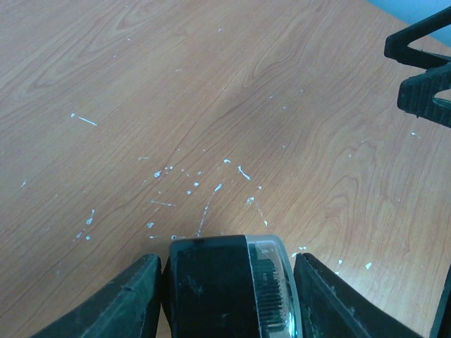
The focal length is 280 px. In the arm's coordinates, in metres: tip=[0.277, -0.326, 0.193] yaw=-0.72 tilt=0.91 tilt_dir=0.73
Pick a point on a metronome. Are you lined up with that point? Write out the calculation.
Metronome: pixel (211, 288)
Where the gripper would land, going straight down: (227, 270)
Offset right in the picture ≈ -0.007 m
Offset up in the picture ≈ -0.006 m
Picture right, in the arm's axes = (cos(yaw), sin(yaw)) = (cos(-0.72), sin(-0.72)) = (0.752, -0.659)
Picture up, in the arm's axes = (-sin(yaw), cos(yaw)) = (0.659, 0.752)
Move = offset right × picture right + offset up × picture up = -0.007 × (0.752, -0.659) + (-0.006) × (0.659, 0.752) = (-0.009, 0.000) m
Goal = tip + move = (0.277, -0.326) + (-0.009, 0.000) = (0.268, -0.326) m
Distance to move = √((-0.009)² + 0.000²) = 0.009 m
Lined up (within 0.02 m)? 0.009 < 0.02, so yes
